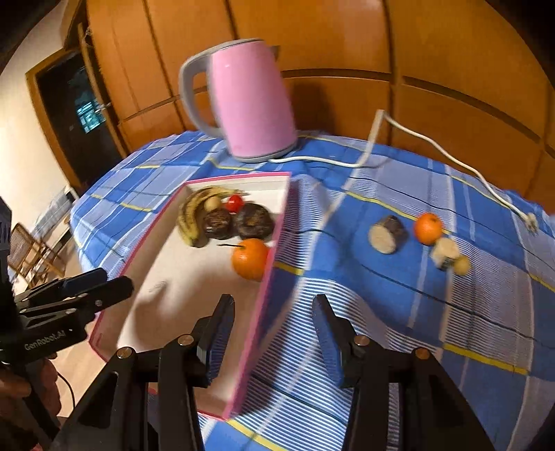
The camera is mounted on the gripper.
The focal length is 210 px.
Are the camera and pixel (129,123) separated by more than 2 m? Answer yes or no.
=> no
